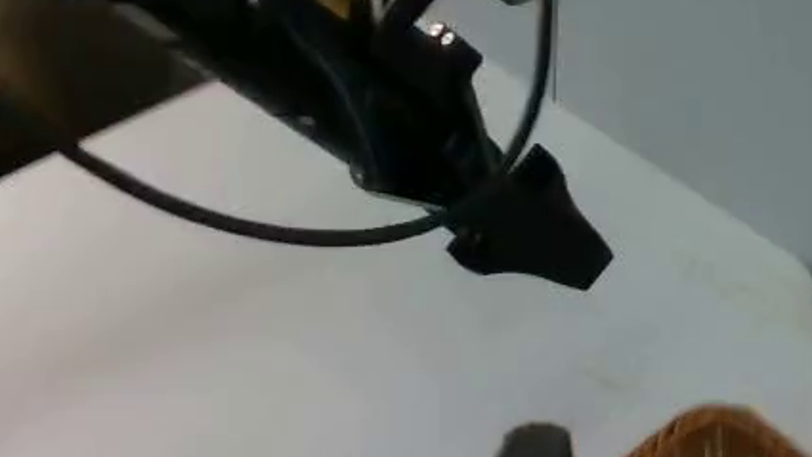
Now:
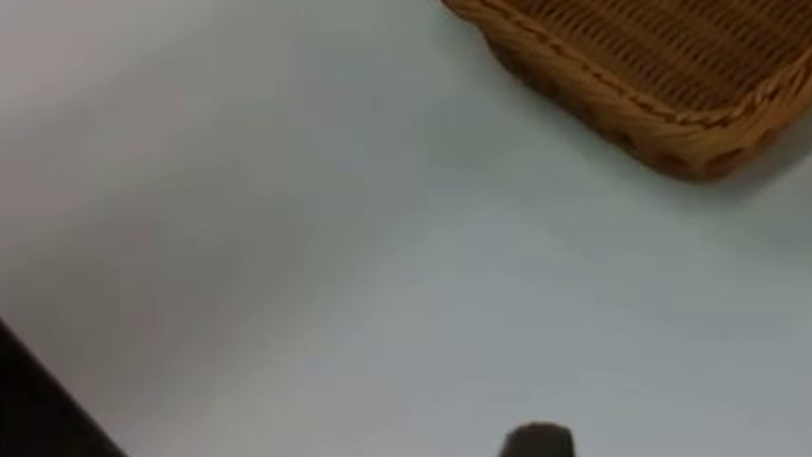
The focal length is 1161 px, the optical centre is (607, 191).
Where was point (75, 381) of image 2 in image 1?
out of view
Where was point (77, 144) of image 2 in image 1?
out of view
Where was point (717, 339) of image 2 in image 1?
out of view
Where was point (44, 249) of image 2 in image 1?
out of view
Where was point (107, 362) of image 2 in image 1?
out of view
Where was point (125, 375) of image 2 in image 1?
out of view
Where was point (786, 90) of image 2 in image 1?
out of view
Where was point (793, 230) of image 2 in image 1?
out of view
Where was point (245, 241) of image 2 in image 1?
out of view
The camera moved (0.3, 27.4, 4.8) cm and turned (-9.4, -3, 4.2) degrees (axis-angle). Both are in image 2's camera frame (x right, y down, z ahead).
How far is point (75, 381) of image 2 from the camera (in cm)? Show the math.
Same point in image 1: out of view, so can't triangulate
Estimated depth ~ 44.7 cm
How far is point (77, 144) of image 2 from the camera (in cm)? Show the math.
Same point in image 1: out of view, so can't triangulate
Estimated depth ~ 53.0 cm
